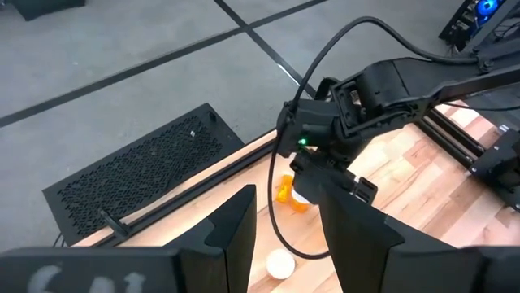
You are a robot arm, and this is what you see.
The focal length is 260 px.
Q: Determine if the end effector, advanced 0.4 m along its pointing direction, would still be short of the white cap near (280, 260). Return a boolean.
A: False
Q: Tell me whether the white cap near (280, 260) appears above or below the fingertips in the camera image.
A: Below
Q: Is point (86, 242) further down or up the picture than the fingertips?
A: Down
